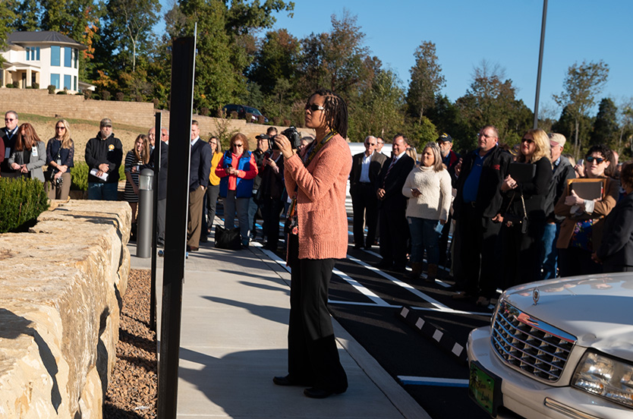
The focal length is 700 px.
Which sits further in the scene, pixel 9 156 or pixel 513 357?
pixel 9 156

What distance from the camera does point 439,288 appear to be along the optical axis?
1017 centimetres

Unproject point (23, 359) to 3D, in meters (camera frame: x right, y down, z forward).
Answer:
(-0.94, 0.48, 2.19)

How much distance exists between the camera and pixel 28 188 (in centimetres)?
717

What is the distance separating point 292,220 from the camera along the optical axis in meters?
4.98

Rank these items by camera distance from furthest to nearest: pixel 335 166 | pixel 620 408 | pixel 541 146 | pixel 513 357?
pixel 541 146, pixel 335 166, pixel 513 357, pixel 620 408

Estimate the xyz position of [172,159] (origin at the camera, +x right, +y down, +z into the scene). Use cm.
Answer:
(-47, -16, 225)

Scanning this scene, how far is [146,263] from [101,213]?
10.2ft

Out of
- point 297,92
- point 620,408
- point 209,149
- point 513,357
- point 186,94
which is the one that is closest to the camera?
point 186,94

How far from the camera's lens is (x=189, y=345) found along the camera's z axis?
237 inches

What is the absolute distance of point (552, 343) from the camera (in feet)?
12.0

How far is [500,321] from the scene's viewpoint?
14.1 feet

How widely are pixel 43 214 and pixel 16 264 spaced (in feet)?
10.1

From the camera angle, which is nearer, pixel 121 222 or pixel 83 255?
pixel 83 255

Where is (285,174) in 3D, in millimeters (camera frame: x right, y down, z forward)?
(-217, -242, 4905)

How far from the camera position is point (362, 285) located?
33.0 feet

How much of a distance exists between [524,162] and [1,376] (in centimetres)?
725

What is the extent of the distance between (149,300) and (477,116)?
5810cm

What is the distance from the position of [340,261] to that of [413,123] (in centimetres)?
5276

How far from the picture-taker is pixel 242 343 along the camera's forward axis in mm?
6258

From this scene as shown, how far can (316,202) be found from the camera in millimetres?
4792

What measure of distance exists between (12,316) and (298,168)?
7.85ft
